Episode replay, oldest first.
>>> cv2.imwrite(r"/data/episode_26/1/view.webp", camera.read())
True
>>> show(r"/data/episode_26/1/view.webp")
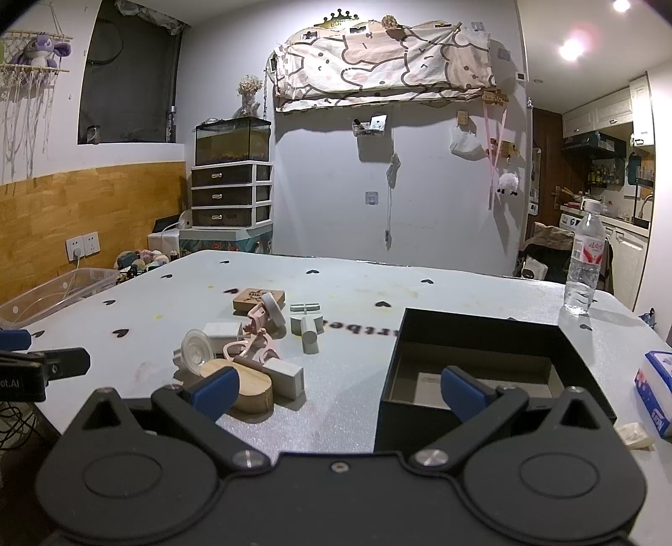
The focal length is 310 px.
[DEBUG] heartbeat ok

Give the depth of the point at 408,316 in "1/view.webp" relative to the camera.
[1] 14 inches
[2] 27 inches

[1]

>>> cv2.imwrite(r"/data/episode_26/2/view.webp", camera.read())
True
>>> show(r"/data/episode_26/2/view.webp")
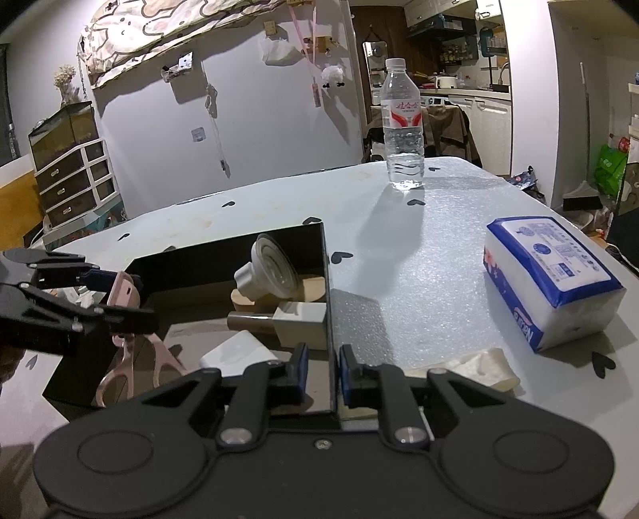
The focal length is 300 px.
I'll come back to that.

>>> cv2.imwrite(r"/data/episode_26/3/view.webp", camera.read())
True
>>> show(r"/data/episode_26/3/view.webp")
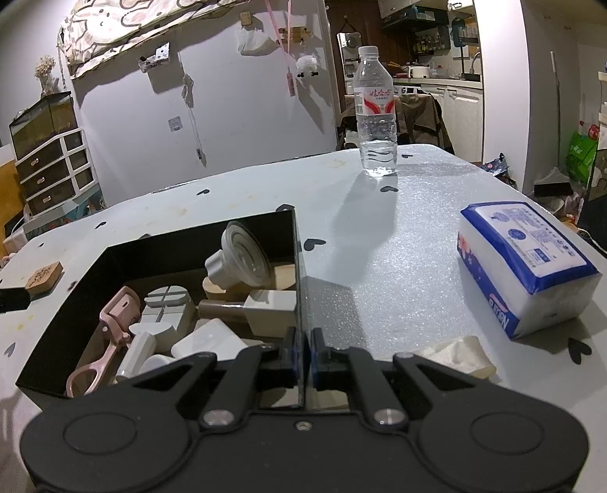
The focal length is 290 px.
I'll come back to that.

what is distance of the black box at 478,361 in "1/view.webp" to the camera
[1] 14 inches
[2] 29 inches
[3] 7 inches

[1]

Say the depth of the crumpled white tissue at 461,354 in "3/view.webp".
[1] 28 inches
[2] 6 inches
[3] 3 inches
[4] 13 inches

[2]

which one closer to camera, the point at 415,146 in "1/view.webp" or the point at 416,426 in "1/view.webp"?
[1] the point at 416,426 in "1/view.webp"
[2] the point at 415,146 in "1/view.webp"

[1]

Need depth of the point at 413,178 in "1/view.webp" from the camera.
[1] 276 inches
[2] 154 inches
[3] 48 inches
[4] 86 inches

[3]

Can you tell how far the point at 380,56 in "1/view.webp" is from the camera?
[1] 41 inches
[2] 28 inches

[1]

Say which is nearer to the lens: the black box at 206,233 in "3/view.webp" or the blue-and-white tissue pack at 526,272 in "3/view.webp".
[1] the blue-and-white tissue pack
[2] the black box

[1]

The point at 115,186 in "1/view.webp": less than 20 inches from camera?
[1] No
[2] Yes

[1]

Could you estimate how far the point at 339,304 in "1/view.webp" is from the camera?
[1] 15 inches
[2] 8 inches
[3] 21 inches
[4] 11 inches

[3]

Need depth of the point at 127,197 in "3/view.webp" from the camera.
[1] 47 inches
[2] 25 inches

[1]

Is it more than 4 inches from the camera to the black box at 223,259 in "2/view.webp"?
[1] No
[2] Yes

[2]

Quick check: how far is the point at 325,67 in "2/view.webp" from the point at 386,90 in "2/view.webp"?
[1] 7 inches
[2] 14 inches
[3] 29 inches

[3]

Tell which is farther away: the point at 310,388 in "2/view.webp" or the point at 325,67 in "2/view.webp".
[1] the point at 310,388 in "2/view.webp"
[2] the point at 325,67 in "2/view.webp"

[2]

